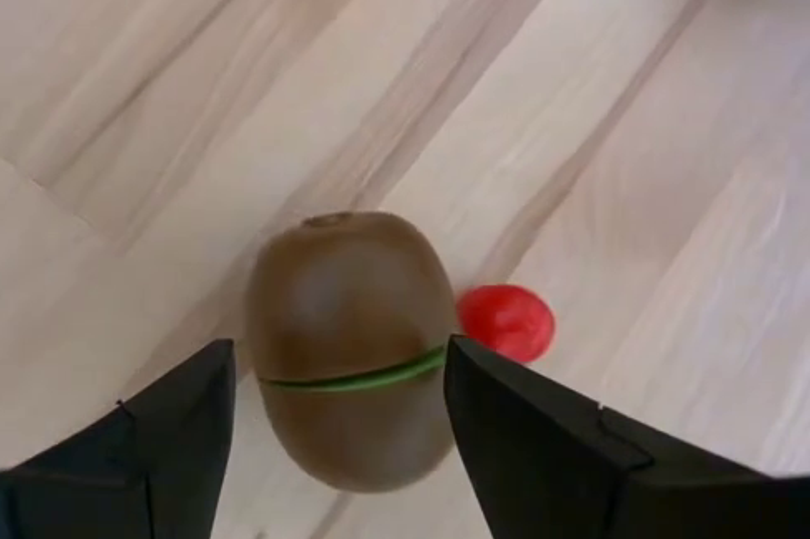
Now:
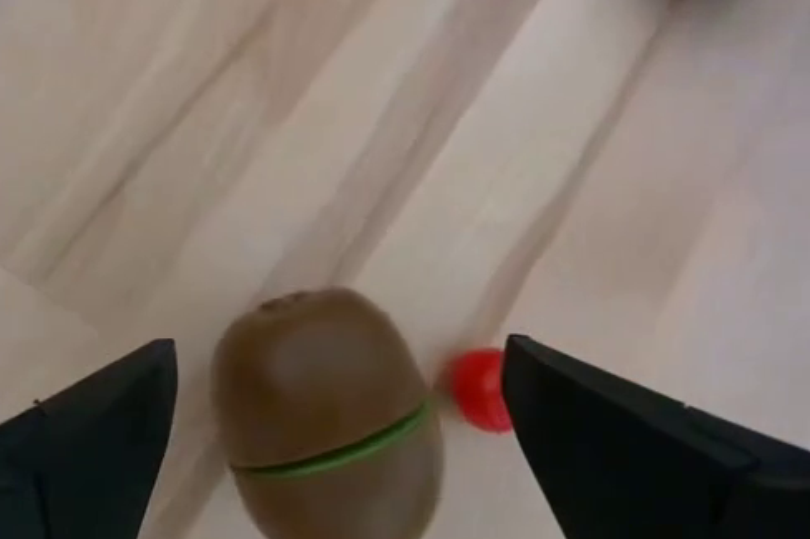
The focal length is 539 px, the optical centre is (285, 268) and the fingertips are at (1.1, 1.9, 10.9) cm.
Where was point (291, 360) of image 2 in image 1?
[331, 278]
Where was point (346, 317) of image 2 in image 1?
[391, 240]
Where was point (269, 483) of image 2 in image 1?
[294, 397]
